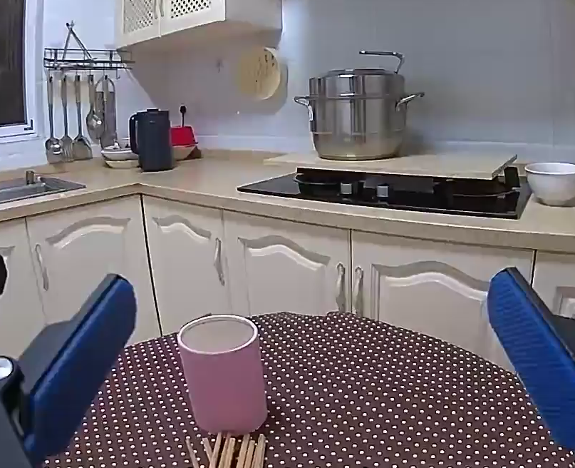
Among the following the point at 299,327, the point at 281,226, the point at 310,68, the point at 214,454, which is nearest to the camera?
the point at 214,454

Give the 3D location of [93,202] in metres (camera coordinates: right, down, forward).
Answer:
(-0.617, -0.078, 1.307)

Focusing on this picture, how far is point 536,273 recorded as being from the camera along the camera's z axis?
741 mm

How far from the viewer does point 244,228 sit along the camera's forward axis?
117.2 centimetres

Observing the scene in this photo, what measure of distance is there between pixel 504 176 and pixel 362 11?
79.2cm

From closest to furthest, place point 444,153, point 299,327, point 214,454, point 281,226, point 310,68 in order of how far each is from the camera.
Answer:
point 214,454, point 299,327, point 281,226, point 444,153, point 310,68

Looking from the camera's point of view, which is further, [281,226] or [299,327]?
[281,226]

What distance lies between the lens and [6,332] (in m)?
1.102

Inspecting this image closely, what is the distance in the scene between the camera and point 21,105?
1.599 meters

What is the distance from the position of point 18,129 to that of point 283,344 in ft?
5.265

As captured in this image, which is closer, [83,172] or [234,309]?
[234,309]

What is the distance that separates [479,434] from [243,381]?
0.244 metres

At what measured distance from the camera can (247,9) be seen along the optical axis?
1.435m

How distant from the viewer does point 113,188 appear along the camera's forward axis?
1355 millimetres

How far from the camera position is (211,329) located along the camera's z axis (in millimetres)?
467

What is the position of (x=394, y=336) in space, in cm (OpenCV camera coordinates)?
(14.9, 15.0, 60.7)

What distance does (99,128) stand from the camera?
1.810 metres

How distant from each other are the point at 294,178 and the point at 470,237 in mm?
663

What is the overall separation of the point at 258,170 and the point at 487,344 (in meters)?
0.982

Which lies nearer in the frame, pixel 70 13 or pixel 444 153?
pixel 444 153

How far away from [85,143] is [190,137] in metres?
0.486

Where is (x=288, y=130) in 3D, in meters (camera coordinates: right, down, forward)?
(0.002, -0.407, 1.710)

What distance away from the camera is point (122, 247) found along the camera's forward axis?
4.641ft
